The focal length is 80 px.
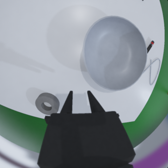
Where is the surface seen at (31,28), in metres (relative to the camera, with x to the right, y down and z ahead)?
(-0.119, -0.135, 0.120)

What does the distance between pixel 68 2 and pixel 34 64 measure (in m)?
0.179

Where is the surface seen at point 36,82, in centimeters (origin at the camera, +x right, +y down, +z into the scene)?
(-12.6, -0.4, 17.9)

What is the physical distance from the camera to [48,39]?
141 millimetres

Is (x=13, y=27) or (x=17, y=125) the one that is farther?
(x=17, y=125)

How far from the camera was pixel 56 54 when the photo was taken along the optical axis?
0.516 feet

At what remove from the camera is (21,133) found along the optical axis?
1442mm

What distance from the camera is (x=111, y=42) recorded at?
0.505 ft

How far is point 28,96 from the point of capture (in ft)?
0.638

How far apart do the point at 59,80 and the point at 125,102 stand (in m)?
0.220

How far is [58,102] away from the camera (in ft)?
0.662

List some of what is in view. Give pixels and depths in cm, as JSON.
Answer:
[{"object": "bowl", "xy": [114, 53], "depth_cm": 16.5}, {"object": "pen", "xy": [150, 46], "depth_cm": 15.6}]

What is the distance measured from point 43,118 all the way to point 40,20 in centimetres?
30.3

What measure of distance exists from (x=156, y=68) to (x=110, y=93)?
0.210 m

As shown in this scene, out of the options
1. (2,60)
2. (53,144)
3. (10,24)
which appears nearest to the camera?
(53,144)

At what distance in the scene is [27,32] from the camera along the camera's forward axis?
0.123 meters

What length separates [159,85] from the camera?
113.2cm

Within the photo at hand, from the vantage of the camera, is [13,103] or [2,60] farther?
[13,103]
